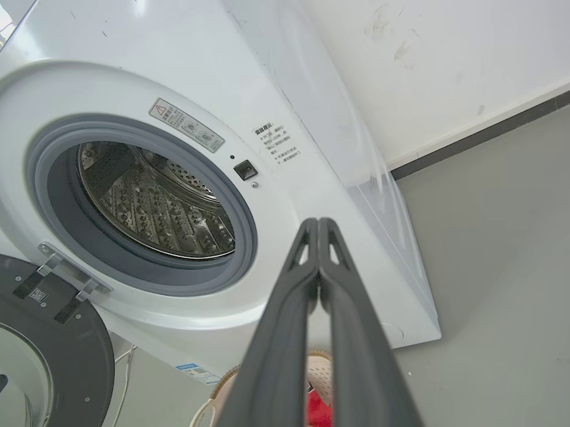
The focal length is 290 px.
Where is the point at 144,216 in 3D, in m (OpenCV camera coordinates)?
(-0.352, 0.006, 0.770)

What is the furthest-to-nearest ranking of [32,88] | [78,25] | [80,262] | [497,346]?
[80,262] > [497,346] > [32,88] > [78,25]

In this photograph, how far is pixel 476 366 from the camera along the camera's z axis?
1.535 feet

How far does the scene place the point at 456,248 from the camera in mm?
656

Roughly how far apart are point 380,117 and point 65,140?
2.551 feet

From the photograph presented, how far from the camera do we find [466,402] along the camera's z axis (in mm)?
443

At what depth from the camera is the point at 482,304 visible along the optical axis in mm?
532

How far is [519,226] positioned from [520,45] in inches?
19.10

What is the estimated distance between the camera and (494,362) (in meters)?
0.455

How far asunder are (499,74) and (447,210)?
402 millimetres

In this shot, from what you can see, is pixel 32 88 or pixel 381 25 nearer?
pixel 32 88

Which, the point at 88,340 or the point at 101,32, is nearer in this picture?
the point at 101,32

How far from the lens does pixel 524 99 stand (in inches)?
29.55

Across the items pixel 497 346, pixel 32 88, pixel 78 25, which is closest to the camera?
pixel 78 25

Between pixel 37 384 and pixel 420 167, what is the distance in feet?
3.514

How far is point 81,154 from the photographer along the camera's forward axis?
516 millimetres

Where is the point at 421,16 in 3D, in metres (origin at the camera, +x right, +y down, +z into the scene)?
(0.344, -0.502, 0.696)

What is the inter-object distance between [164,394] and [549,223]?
3.718ft

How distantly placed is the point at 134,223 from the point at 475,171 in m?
0.925

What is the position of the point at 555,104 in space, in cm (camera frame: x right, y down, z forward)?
(76.8, -31.3, 73.5)

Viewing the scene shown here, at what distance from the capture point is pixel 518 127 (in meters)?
0.797

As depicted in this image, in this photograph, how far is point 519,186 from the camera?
25.97 inches

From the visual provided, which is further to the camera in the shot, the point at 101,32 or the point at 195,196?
the point at 195,196
